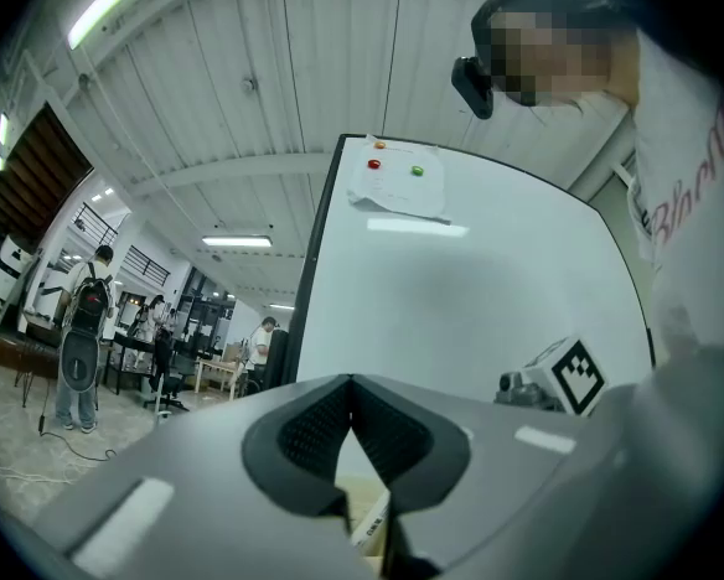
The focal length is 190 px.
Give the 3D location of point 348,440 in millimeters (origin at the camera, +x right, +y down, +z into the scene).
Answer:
(-14, 180, 188)

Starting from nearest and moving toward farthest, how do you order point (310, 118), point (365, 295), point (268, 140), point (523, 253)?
1. point (365, 295)
2. point (523, 253)
3. point (310, 118)
4. point (268, 140)

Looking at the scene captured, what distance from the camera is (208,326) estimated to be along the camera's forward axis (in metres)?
3.254

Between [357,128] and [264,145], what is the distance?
2.791ft

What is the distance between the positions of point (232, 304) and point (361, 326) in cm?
408.0

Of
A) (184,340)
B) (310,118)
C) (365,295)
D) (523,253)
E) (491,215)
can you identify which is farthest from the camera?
(184,340)

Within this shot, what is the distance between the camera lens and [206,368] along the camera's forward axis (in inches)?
119.94

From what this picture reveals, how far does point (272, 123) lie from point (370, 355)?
6.113 ft

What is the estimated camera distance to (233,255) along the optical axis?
273.3cm

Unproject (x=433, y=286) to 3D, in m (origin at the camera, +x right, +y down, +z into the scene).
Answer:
(0.105, -0.004, 0.267)

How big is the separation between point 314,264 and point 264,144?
181.5cm

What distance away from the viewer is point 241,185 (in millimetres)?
1679

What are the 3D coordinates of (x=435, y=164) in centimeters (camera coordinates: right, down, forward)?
(18.5, -30.9, 39.3)

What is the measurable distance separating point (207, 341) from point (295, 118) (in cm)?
420.4

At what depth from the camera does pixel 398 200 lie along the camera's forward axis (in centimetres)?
33.3

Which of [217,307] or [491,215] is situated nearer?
[491,215]

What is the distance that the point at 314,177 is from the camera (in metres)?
1.656

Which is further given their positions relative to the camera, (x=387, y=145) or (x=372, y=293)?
(x=387, y=145)

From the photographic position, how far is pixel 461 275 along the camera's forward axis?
276 mm

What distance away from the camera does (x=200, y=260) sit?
2.726 meters

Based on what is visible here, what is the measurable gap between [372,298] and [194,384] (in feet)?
14.119

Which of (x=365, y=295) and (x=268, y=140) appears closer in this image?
(x=365, y=295)

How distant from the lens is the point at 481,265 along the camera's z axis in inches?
11.21
